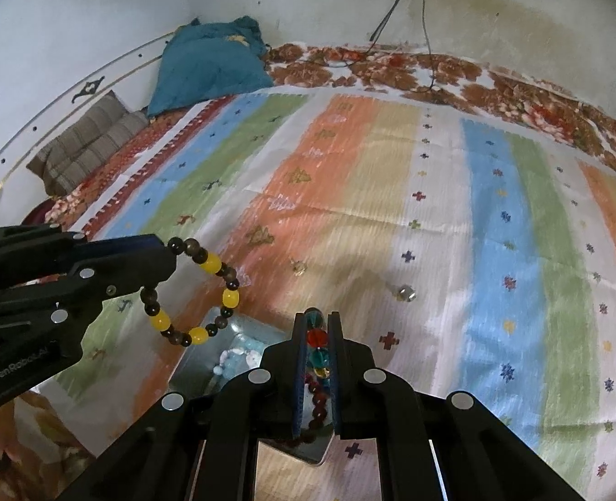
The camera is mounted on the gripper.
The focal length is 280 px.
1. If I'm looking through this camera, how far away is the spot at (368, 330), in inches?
Its depth is about 10.8 inches.
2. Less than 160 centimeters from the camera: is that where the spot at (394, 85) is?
Yes
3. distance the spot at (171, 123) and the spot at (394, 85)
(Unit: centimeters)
Close to 62.6 centimeters.
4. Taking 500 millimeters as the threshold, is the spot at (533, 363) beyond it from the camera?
No
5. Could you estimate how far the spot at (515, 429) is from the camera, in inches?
Somewhere near 6.9 inches.
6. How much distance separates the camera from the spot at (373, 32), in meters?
0.739 meters, roughly.
